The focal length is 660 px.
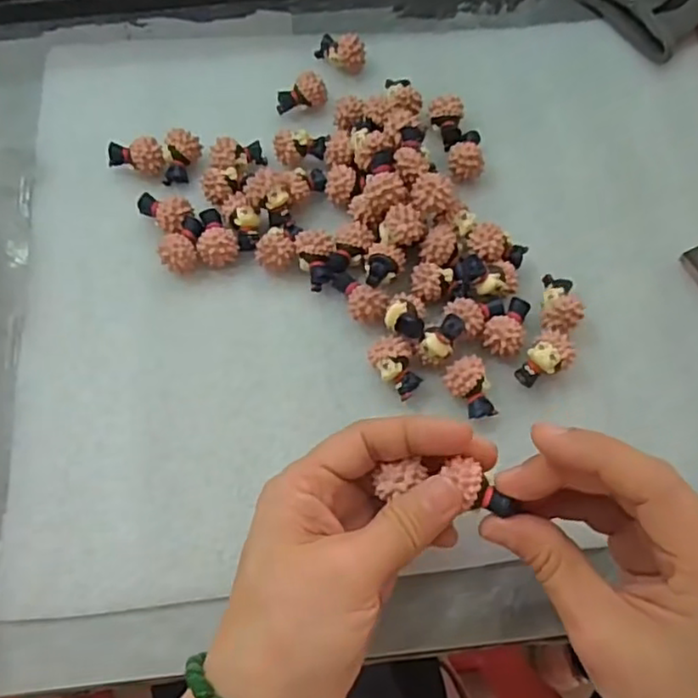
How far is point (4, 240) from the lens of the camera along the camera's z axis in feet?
1.194

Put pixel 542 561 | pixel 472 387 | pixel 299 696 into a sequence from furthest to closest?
pixel 472 387, pixel 542 561, pixel 299 696

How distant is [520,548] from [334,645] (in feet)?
0.248

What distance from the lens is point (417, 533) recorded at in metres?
0.231

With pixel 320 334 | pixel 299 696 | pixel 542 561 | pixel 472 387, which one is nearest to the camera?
pixel 299 696

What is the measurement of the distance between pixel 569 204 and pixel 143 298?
0.779 ft

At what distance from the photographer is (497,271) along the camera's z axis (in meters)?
0.327

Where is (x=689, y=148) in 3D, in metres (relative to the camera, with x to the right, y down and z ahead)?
(0.195, -0.115, 0.378)

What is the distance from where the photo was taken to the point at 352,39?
39.5 cm

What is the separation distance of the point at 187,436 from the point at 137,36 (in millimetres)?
280

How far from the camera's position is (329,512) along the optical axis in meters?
0.237

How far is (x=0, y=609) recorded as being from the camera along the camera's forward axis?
0.957 feet

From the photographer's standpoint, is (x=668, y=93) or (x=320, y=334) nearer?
(x=320, y=334)

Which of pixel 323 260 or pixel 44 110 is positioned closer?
pixel 323 260

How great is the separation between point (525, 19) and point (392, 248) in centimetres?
20.8

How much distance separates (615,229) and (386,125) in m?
0.135

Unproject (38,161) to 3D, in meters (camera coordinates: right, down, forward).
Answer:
(-0.183, -0.110, 0.388)

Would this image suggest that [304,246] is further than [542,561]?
Yes

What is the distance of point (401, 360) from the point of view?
0.316 metres

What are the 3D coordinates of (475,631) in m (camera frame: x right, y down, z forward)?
(0.055, 0.123, 0.287)

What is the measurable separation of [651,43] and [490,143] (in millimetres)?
120

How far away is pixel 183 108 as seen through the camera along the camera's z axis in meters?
0.399

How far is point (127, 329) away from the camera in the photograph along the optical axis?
345 millimetres
